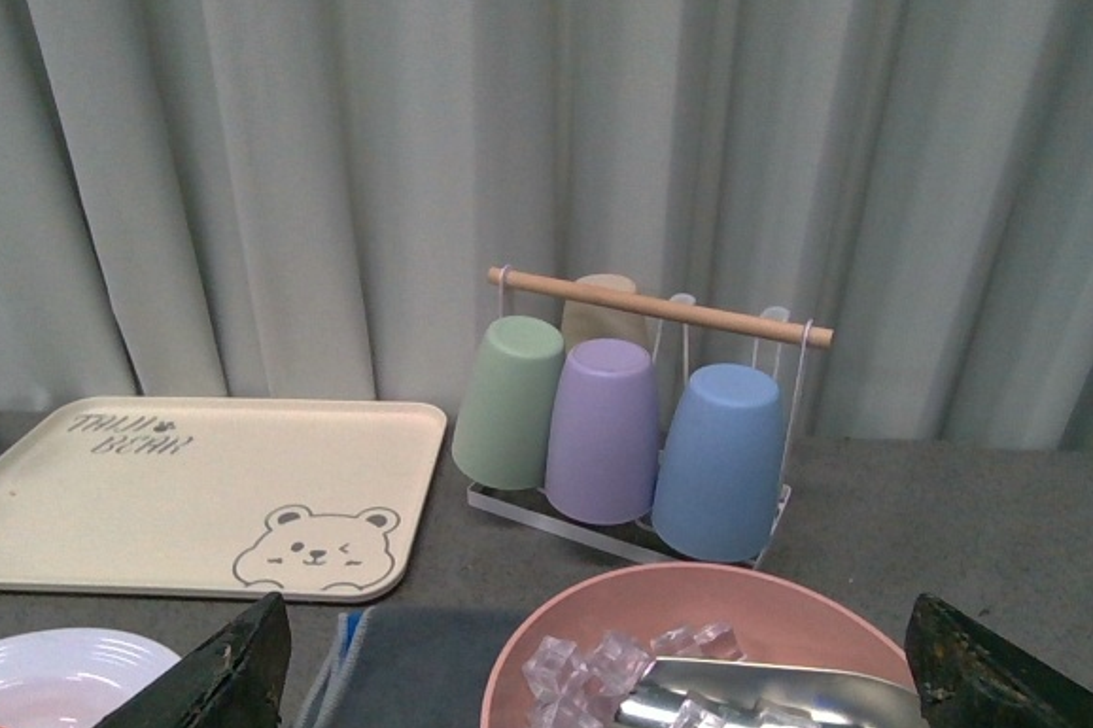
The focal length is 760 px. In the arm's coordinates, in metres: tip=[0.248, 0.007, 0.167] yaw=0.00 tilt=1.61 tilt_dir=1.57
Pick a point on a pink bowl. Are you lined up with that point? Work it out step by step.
Pink bowl: at (787, 624)
Where the gripper would land if lowered vertically: below the image
Gap right in the image ≈ 0.123 m
Gap up in the image ≈ 0.219 m
Image right, in the arm's axes = (cos(yaw), sin(yaw)) = (cos(0.00), sin(0.00)) = (1.000, 0.000)
Image up, in the arm's axes = (-sin(yaw), cos(yaw)) = (0.000, 1.000)
Move = gap right × image right + gap up × image up = 0.123 × (1.000, 0.000) + 0.219 × (0.000, 1.000) = (0.123, 0.219) m
Goal = tip + move = (0.248, 0.007) + (0.123, 0.219) = (0.371, 0.226) m
Distance to move = √(0.123² + 0.219²) = 0.251 m
Lined up (within 0.02 m)? 0.251 ≥ 0.02, so no
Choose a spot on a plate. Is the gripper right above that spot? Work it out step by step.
Plate: at (42, 685)
Where the gripper would land if lowered vertically: below the image
Gap right in the image ≈ -0.289 m
Gap up in the image ≈ 0.235 m
Image right, in the arm's axes = (cos(yaw), sin(yaw)) = (cos(0.00), sin(0.00)) = (1.000, 0.000)
Image up, in the arm's axes = (-sin(yaw), cos(yaw)) = (0.000, 1.000)
Move = gap right × image right + gap up × image up = -0.289 × (1.000, 0.000) + 0.235 × (0.000, 1.000) = (-0.289, 0.235) m
Goal = tip + move = (0.248, 0.007) + (-0.289, 0.235) = (-0.041, 0.242) m
Distance to move = √((-0.289)² + 0.235²) = 0.372 m
Lined up (within 0.02 m)? 0.372 ≥ 0.02, so no
